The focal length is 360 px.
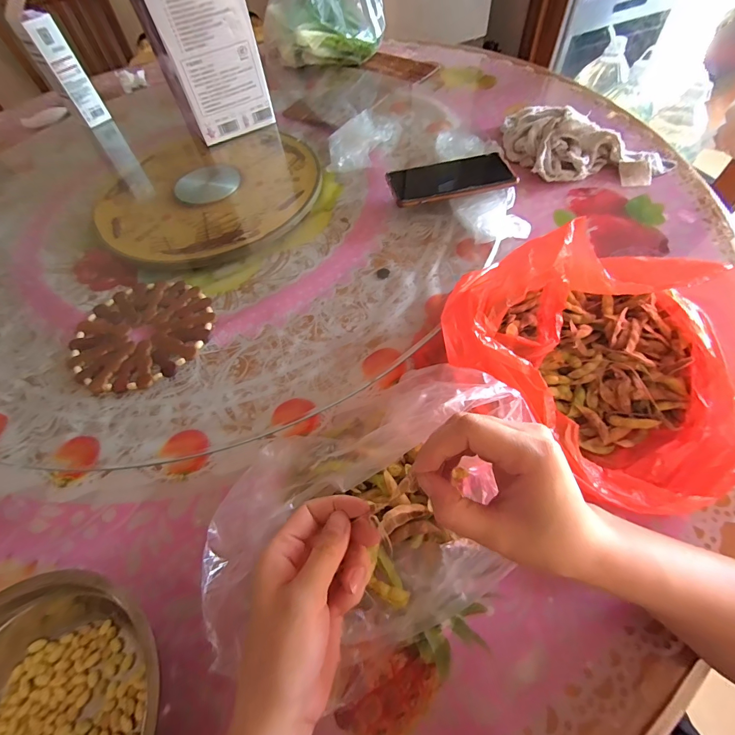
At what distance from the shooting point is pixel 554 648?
0.255 meters

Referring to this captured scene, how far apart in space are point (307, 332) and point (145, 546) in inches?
9.78

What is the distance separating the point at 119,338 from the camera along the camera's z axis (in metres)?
0.408

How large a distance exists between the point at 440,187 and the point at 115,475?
0.506m

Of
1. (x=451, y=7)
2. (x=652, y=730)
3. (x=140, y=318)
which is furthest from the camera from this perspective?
(x=451, y=7)

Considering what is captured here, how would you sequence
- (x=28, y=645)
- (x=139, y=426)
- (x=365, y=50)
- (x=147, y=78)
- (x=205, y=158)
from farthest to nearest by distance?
(x=147, y=78), (x=365, y=50), (x=205, y=158), (x=139, y=426), (x=28, y=645)

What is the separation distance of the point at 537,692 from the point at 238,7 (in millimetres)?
811

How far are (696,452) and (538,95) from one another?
65.4cm

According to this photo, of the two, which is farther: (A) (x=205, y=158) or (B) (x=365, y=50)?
(B) (x=365, y=50)

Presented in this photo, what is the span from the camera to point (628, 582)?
0.200m

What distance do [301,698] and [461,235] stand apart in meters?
0.472

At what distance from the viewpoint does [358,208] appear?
0.505 metres

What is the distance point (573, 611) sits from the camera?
0.265m

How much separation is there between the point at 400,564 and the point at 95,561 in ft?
0.845

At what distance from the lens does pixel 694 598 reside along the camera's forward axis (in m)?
0.201

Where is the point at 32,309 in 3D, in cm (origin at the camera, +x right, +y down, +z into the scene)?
(-41.8, -7.2, 44.8)

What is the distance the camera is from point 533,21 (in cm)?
128.1

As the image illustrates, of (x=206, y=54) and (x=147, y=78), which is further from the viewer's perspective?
(x=147, y=78)

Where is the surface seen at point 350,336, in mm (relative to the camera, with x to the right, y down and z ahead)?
(-18, -35, 402)

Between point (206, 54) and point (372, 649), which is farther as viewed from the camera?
point (206, 54)

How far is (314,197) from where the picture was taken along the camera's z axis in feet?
1.705

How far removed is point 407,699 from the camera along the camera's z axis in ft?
0.802

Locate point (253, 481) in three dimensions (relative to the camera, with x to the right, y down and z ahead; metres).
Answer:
(-0.088, 0.087, 0.276)
